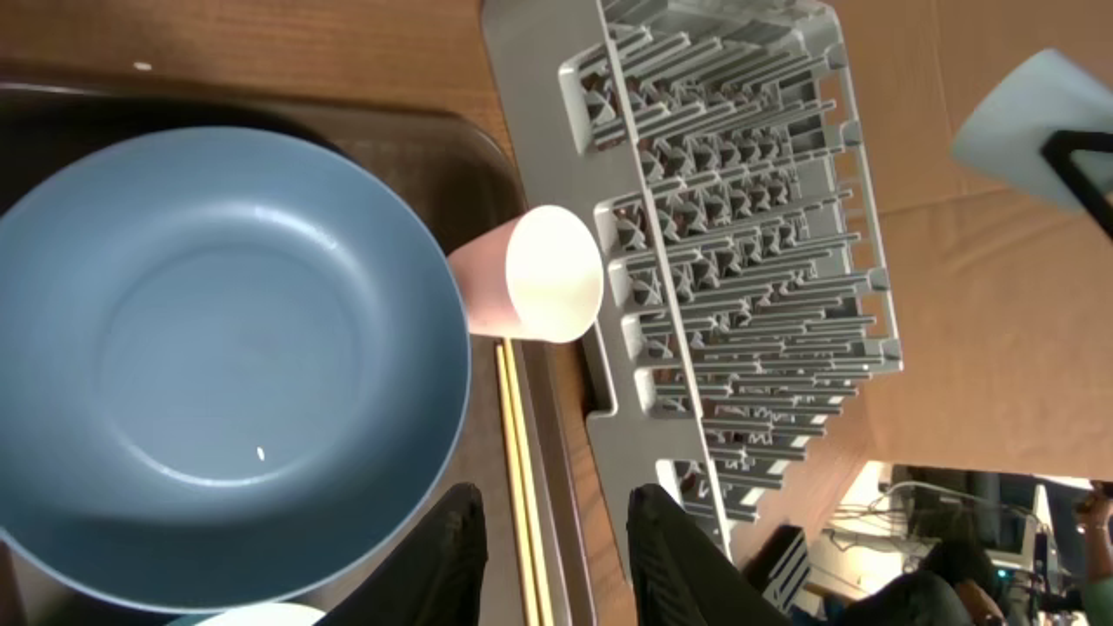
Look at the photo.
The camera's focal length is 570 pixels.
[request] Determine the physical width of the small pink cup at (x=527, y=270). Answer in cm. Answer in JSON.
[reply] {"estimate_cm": 8.6}
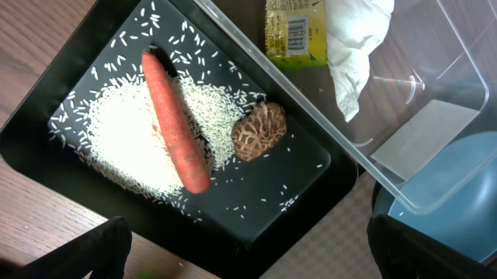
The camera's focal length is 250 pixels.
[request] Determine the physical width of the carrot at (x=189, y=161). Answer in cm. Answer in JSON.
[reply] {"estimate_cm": 2.3}
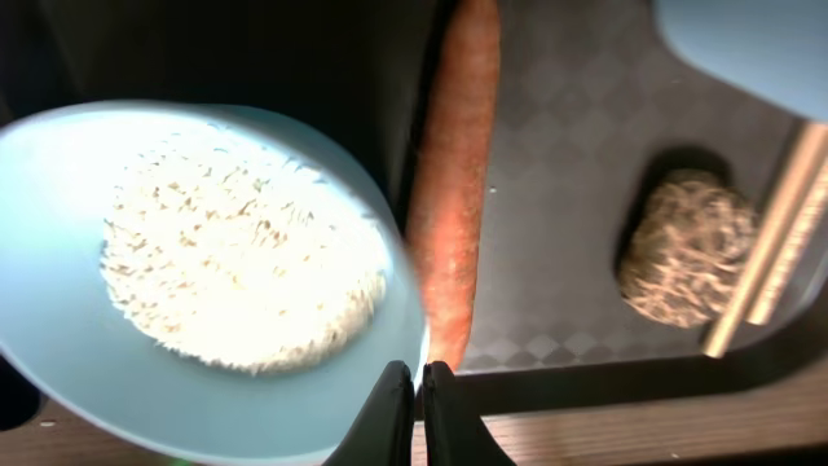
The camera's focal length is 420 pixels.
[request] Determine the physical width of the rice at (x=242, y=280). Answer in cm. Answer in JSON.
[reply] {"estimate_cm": 8.9}
